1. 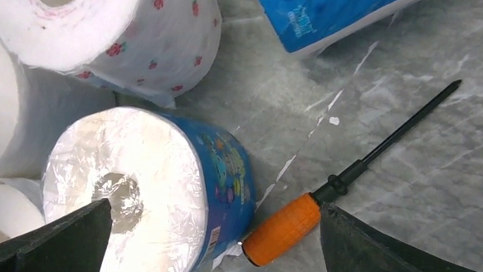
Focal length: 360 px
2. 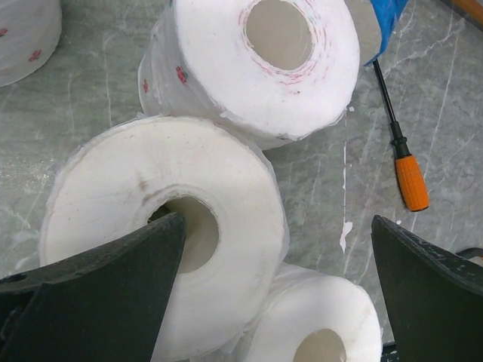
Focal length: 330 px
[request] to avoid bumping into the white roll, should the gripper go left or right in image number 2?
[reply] right
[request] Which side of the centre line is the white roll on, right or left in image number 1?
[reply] left
